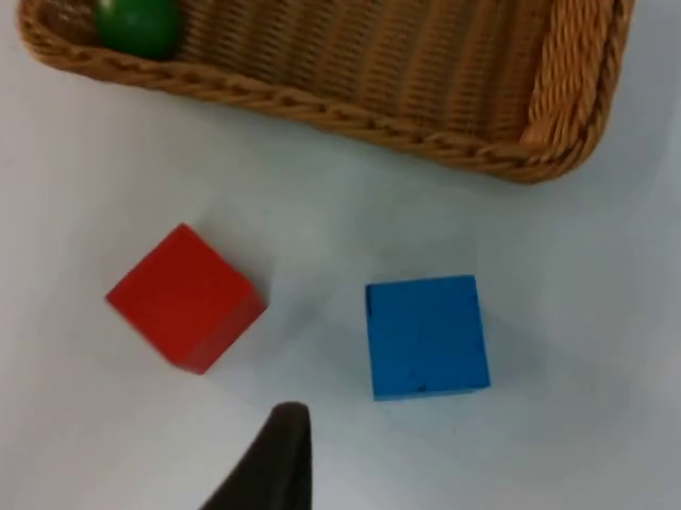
### ok so the spot at (507, 43) and the spot at (181, 353), which one is further away from the camera in this shot
The spot at (507, 43).

### Camera-to-spot at (71, 476) range?
Approximately 31.4 centimeters.

### From this vantage point, how far off is the spot at (459, 311)?
Approximately 28.1 centimeters.

